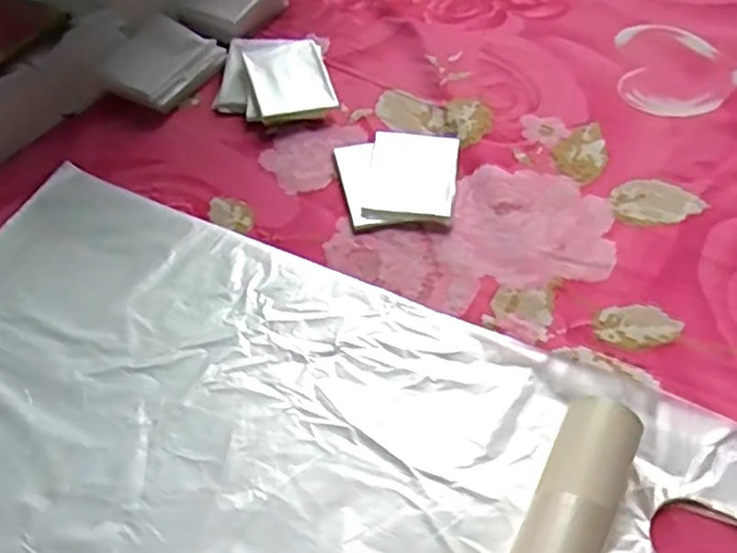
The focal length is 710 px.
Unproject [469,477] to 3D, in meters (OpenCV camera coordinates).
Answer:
(0.054, 0.108, 0.382)

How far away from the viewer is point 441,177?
1.700 ft

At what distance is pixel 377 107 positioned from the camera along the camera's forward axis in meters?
0.571

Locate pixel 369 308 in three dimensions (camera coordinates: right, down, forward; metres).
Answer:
(0.001, 0.020, 0.449)

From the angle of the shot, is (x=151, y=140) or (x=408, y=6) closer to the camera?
(x=151, y=140)

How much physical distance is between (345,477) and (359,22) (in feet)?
1.404

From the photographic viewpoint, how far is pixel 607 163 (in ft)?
1.729

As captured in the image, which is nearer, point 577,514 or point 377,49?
point 577,514

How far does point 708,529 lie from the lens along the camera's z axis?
1.175ft

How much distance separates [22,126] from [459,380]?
37.7cm

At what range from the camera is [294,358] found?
430 mm

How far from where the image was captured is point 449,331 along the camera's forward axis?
1.446 feet

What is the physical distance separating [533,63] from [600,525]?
0.403 m

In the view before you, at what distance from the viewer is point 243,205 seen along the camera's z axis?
507 mm

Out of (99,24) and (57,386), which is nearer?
(57,386)

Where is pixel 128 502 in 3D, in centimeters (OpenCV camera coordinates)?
(-12.8, 12.0, 37.8)

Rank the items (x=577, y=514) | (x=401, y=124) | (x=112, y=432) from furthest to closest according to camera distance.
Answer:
(x=401, y=124) → (x=112, y=432) → (x=577, y=514)

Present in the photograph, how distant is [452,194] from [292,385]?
18.6 cm

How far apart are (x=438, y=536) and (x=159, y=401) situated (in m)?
0.177

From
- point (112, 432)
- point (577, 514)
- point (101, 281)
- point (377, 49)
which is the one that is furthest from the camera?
point (377, 49)

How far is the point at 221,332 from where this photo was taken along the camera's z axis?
1.450 ft

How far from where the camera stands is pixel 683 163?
0.525 m

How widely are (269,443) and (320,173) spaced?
0.713 feet
